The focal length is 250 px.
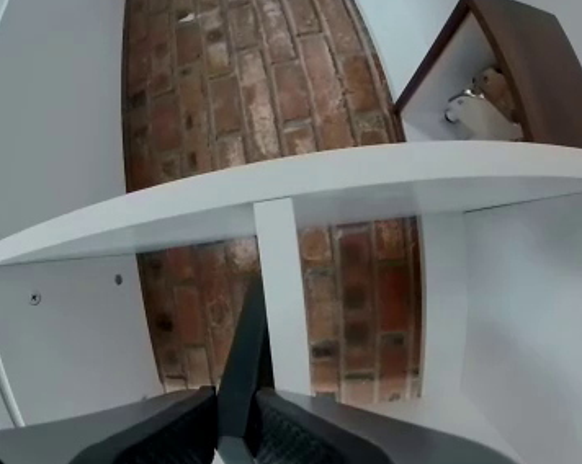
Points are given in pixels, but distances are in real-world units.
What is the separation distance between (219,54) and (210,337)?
0.529 meters

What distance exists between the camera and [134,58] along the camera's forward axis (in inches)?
16.42

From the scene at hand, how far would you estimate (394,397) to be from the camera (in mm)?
384

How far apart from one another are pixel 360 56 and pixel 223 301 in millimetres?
493

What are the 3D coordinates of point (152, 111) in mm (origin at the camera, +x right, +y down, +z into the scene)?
(-253, -242, 410)

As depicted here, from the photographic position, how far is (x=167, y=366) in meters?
0.391

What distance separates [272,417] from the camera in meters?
0.080

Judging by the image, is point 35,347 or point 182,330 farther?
point 182,330

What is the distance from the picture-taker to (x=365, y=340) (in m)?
0.389

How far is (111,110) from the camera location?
0.322m

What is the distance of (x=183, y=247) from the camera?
39.9 centimetres

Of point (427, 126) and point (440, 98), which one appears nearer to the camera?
point (440, 98)

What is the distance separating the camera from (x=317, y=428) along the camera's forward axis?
6.5 centimetres

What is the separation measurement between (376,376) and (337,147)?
38.7 centimetres

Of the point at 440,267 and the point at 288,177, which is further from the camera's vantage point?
the point at 440,267

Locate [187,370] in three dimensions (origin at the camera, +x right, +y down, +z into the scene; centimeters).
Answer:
(-18.9, 26.1, 39.0)

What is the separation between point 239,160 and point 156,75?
0.873ft
